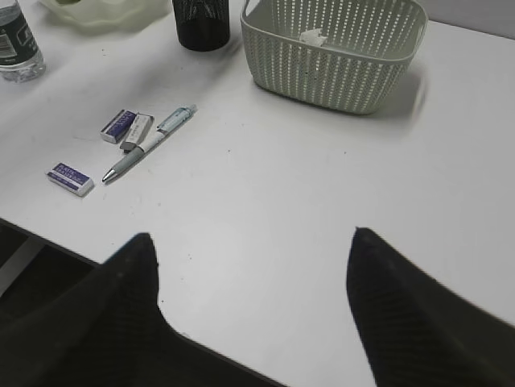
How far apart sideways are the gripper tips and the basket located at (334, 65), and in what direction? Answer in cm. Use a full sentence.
The lateral shift required before the jaws line up with the basket located at (334, 65) is 9.2 centimetres right.
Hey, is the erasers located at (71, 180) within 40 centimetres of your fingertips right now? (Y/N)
Y
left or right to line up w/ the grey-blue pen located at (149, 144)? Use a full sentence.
To reach the grey-blue pen located at (149, 144), the hand has to go left.
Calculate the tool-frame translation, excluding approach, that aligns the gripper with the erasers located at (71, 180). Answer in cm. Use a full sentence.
The sideways and vertical offset from the gripper's axis to the erasers located at (71, 180) is 18.3 centimetres left and 9.6 centimetres down.
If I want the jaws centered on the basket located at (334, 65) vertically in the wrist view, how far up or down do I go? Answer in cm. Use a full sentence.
Seen from the wrist camera, the basket located at (334, 65) sits off the gripper axis vertically, at 0.7 centimetres up.
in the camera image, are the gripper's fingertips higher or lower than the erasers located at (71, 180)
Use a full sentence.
The gripper's fingertips are lower in the camera image.
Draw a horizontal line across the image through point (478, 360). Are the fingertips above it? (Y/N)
Y.
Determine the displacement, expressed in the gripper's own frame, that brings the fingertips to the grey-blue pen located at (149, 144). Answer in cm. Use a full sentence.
The hand-frame displacement from the fingertips to the grey-blue pen located at (149, 144) is 11.3 centimetres left, 7.5 centimetres down and 32.1 centimetres forward.
